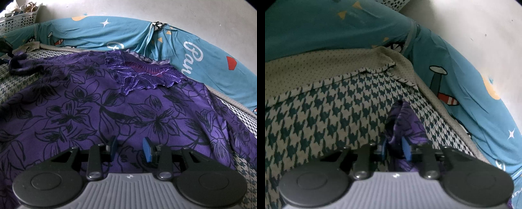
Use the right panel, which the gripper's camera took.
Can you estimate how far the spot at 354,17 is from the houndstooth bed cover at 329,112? 18.6 cm.
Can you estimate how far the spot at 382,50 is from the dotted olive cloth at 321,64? 18.2 cm.
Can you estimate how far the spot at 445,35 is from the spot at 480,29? 15.3 cm.
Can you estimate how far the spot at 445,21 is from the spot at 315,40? 45.5 cm.
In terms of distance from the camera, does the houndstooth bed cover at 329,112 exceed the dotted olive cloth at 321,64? No.
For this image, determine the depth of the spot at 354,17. 17.0 cm.
